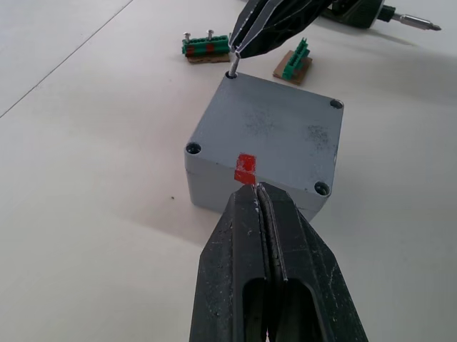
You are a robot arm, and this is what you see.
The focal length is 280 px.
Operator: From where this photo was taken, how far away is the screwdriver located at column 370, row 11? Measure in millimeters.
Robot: Approx. 302 millimeters
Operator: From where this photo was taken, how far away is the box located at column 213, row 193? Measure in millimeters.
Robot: Approx. 161 millimeters
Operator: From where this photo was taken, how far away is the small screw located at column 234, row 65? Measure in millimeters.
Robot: Approx. 168 millimeters
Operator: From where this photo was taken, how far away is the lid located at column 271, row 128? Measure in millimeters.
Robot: Approx. 149 millimeters
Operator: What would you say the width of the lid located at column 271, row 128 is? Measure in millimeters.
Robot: Approx. 73 millimeters
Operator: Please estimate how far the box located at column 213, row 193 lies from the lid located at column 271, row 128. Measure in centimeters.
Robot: Approx. 4.8 centimeters
